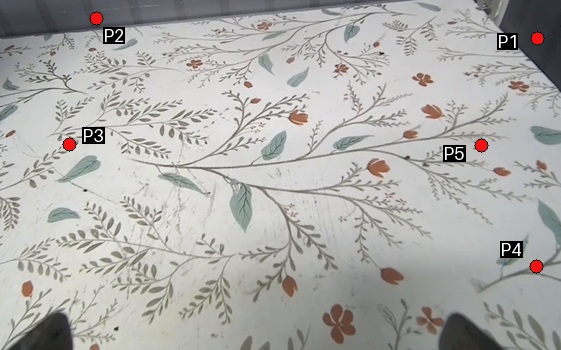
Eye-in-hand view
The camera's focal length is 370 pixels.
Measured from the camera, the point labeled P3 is 0.291 m away.
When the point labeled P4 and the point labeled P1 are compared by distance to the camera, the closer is the point labeled P4.
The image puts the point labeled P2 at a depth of 0.435 m.
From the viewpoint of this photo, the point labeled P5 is 0.276 m away.
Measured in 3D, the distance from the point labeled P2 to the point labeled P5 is 0.443 m.
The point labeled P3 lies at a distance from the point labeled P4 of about 0.329 m.
